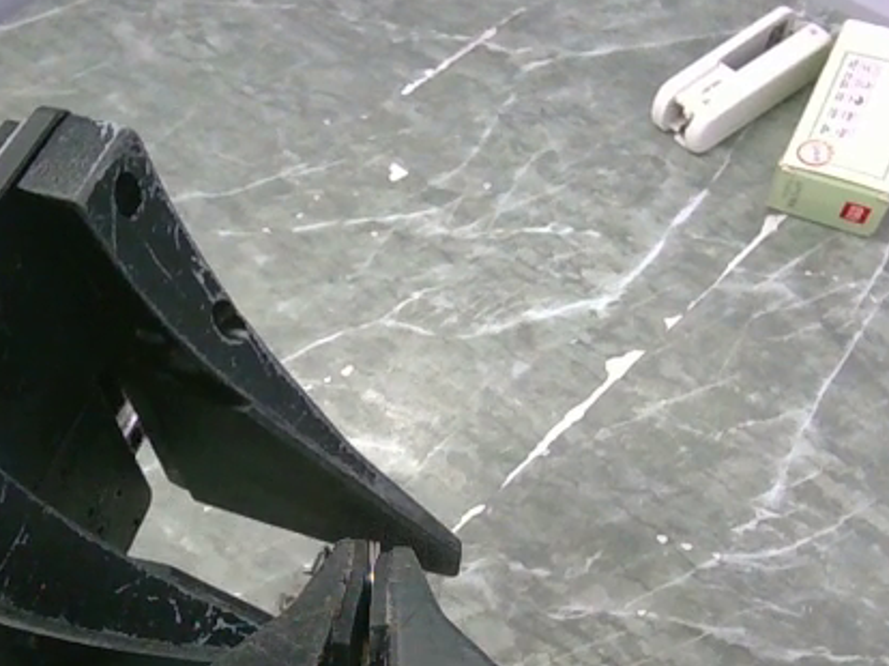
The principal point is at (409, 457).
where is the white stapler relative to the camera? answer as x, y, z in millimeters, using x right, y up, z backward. (193, 214, -456)
